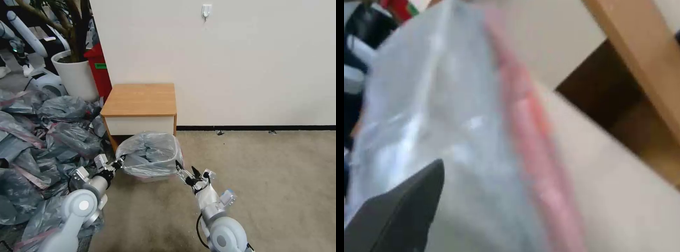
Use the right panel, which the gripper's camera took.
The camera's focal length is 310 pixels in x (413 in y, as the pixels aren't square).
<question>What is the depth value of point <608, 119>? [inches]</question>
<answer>26.6</answer>
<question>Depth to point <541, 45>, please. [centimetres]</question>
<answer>39.0</answer>
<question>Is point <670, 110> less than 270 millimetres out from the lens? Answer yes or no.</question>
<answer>No.</answer>
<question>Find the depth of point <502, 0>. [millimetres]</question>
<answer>370</answer>
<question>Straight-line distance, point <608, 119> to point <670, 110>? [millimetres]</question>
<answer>278</answer>
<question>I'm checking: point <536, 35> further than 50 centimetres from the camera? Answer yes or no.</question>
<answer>No.</answer>
